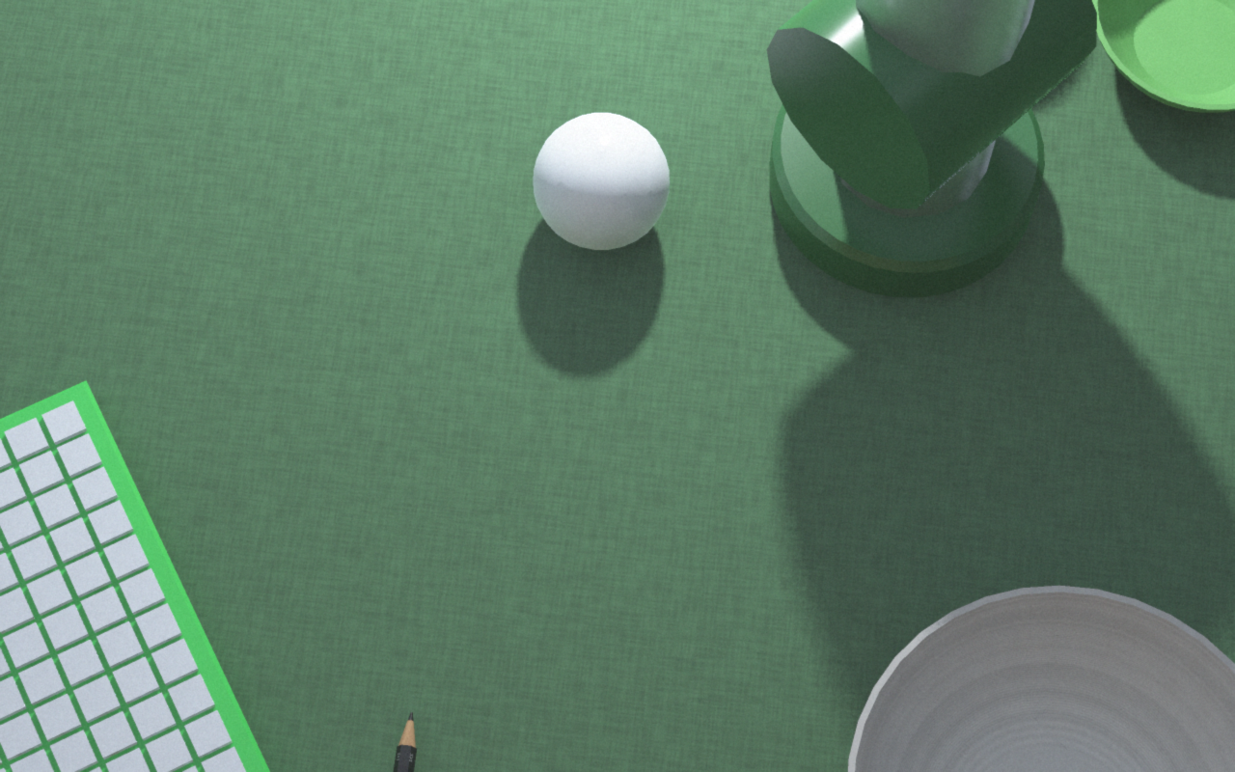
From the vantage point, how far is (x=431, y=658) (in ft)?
3.687

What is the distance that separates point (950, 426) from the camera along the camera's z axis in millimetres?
1173

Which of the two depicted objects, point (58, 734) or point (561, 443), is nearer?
point (58, 734)

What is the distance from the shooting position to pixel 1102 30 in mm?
1224

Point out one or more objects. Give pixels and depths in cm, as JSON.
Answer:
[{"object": "ball", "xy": [601, 181], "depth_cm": 115.6}]

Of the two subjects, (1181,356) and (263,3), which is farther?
(263,3)

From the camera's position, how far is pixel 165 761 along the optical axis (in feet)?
3.563

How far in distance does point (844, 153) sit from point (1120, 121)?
196mm

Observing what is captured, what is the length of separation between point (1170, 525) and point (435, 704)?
35.6 cm

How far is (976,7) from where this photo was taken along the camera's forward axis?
39.96 inches

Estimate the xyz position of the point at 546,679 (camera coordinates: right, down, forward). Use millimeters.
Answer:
(-33, 135, 1120)

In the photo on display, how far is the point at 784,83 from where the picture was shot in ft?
3.681

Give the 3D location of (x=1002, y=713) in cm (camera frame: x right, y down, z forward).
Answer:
(17.5, 14.8, 110.5)

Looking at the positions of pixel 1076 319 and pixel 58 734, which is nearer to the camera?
pixel 58 734

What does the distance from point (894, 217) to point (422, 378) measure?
0.793 ft

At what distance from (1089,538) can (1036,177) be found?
0.180 metres

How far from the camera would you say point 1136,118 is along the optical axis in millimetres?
1243

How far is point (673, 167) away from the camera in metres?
1.231
